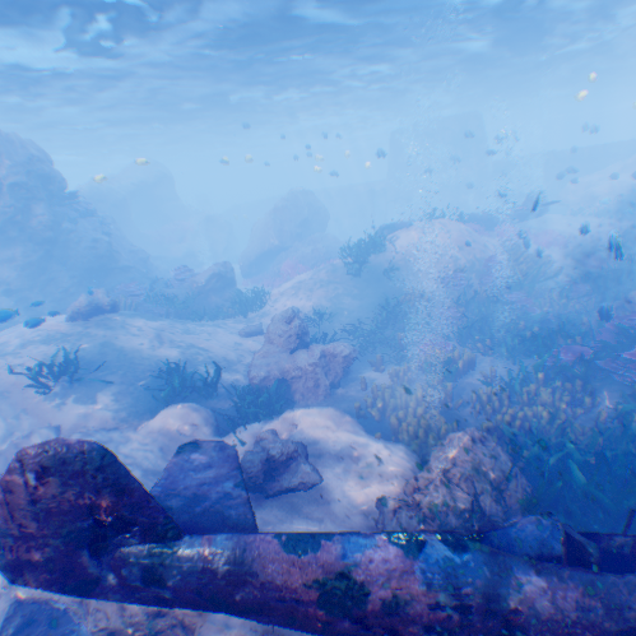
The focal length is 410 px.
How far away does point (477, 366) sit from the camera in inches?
507

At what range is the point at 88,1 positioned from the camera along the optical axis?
14.7 meters

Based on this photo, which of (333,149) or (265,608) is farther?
(333,149)

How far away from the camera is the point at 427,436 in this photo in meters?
8.92

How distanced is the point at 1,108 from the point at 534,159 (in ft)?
139

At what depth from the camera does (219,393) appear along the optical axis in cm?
1199

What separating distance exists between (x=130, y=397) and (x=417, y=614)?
9.55 m

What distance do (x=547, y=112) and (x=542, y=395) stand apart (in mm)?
71047

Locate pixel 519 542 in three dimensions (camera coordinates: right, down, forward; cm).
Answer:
(216, 243, 434)

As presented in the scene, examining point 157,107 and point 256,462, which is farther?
point 157,107

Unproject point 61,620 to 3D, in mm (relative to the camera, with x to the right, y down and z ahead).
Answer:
(-4937, 5827, 7282)

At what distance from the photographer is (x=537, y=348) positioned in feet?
43.0

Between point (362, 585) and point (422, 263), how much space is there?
52.8 feet

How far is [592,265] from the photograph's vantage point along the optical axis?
75.0ft

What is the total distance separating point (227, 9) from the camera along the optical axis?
16.8 m

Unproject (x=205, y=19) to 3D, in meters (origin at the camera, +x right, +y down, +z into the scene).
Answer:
(-4.63, -12.12, 17.37)

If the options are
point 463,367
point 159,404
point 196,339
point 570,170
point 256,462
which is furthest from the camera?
point 570,170

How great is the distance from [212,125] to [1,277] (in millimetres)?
27887

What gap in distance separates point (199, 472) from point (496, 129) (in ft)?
304

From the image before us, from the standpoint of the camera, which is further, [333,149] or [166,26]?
[333,149]

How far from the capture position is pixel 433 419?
907 centimetres

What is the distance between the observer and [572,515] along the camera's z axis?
6.49 meters

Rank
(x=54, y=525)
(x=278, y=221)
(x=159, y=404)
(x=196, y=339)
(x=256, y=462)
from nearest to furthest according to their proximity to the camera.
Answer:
(x=54, y=525) < (x=256, y=462) < (x=159, y=404) < (x=196, y=339) < (x=278, y=221)
